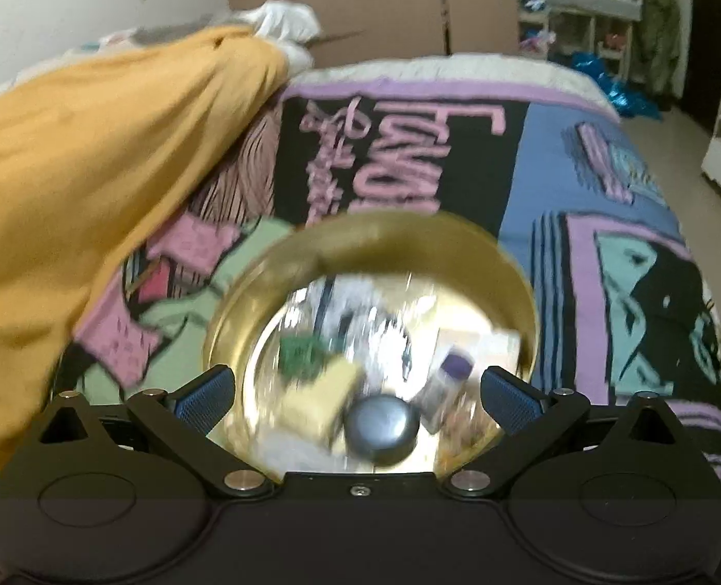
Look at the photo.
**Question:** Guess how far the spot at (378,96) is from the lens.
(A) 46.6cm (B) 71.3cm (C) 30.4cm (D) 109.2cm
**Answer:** B

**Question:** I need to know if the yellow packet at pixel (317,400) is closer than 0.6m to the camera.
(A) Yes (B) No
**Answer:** A

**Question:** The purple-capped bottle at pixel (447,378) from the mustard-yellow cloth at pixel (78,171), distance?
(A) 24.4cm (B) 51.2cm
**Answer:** B

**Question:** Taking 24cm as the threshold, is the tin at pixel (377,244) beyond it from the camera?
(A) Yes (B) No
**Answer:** A

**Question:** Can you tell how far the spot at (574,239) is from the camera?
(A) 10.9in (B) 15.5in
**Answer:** B

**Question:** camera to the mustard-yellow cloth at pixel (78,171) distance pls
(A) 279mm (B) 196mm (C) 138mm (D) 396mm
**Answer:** D

